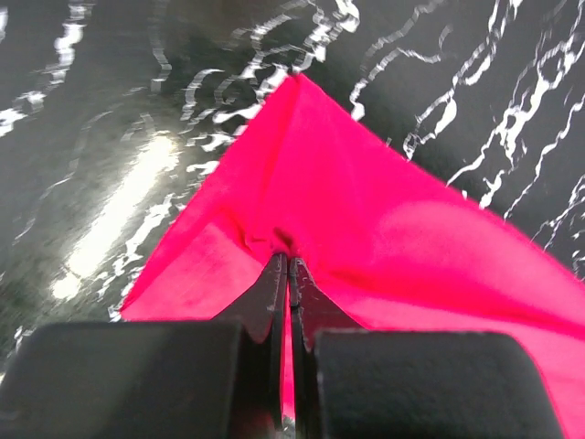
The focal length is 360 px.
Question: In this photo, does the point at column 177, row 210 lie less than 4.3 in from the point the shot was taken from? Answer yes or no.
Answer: no

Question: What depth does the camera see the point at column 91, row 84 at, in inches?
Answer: approx. 8.8 in

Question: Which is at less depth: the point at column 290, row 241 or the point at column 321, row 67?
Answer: the point at column 290, row 241

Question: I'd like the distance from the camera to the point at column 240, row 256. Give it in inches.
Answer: approx. 9.1 in

